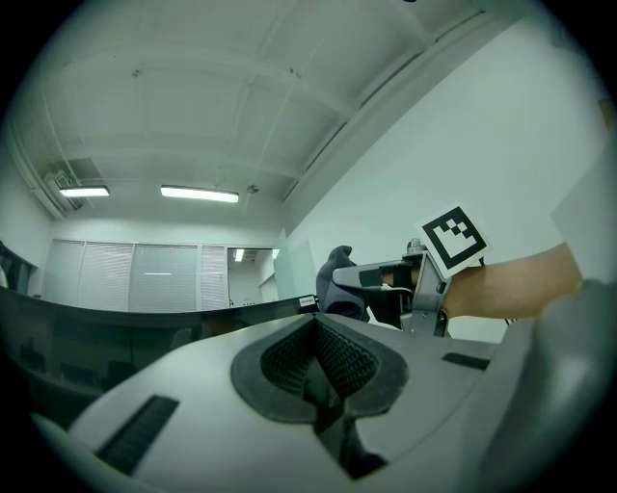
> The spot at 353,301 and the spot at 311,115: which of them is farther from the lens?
the spot at 311,115
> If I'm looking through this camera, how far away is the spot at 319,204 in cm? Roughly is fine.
about 214 cm
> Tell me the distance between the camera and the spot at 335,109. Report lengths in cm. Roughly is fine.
about 159 cm
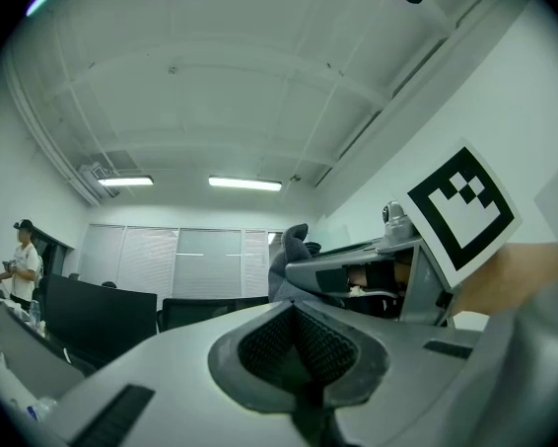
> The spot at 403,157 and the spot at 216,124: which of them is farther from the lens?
the spot at 216,124
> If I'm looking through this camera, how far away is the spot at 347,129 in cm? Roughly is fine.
about 230 cm
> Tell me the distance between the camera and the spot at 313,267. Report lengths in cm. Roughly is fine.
about 13 cm
